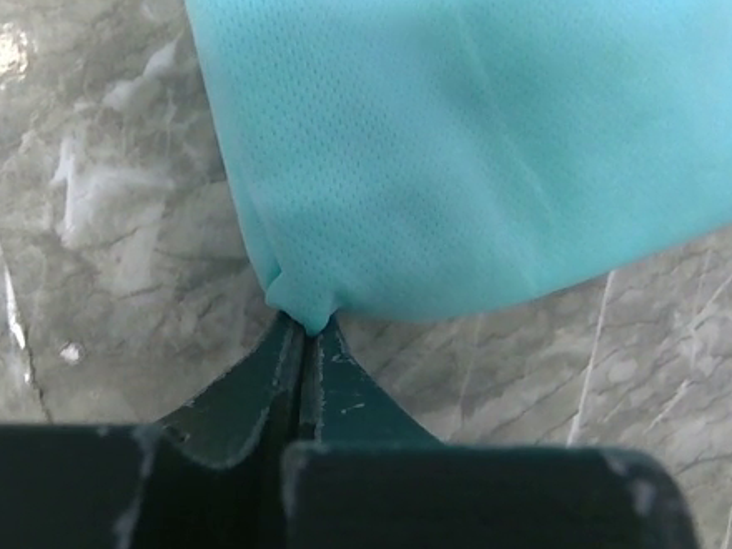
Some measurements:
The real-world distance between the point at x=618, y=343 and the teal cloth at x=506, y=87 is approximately 91 mm.
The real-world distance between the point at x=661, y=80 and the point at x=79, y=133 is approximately 130 mm.
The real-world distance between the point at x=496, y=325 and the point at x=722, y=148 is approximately 71 mm.
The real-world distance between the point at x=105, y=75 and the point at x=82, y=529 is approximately 118 mm.
